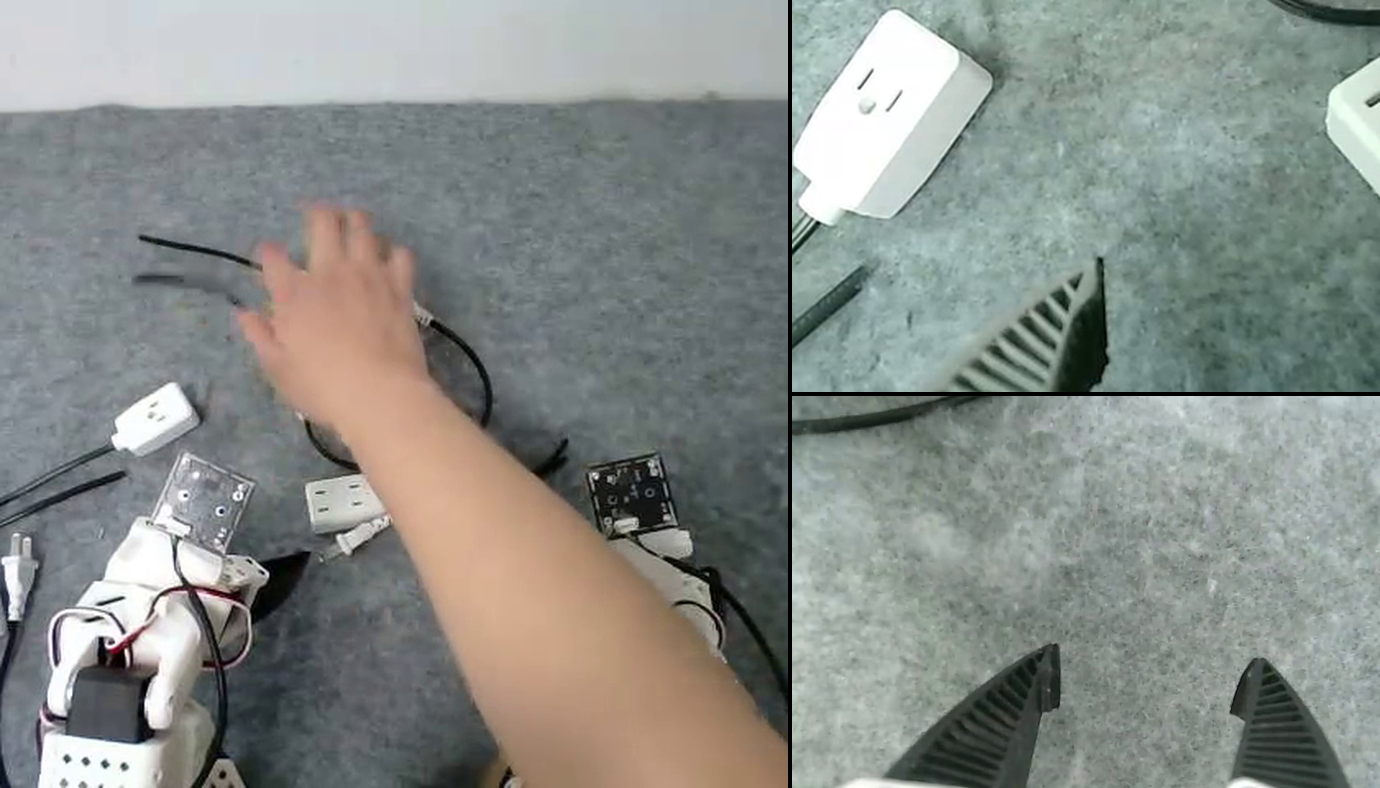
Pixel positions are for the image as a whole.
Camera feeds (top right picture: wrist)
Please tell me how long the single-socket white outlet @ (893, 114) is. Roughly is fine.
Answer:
Approx. 51 mm
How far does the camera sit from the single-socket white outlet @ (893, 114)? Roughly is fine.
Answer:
Approx. 160 mm
